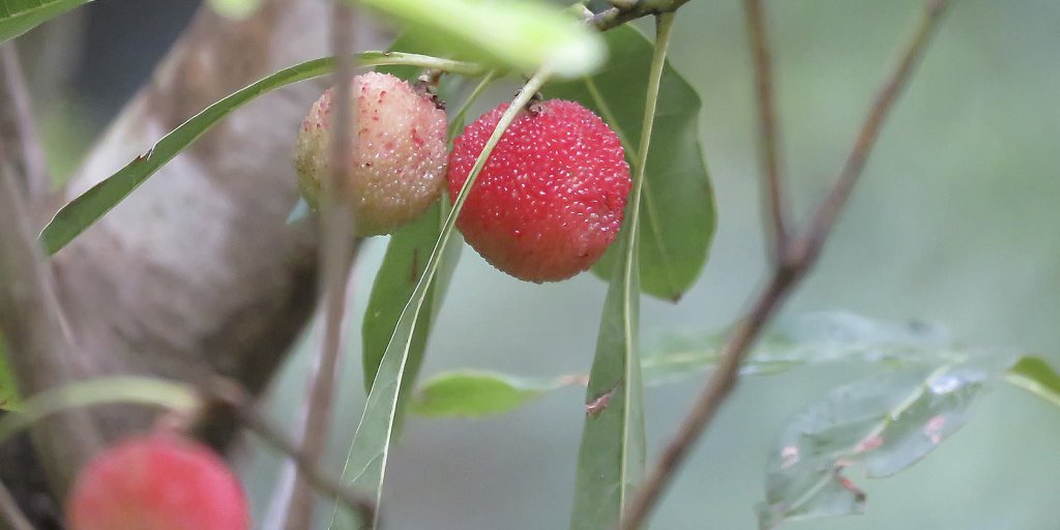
Compute the depth of the green stem at (469, 101) in camera coordinates. 6.0 inches.
What's the distance from my viewpoint to the narrow green leaf at (192, 131)? 5.8 inches.
Tell me the distance from the camera to the point at (550, 238). 5.7 inches.
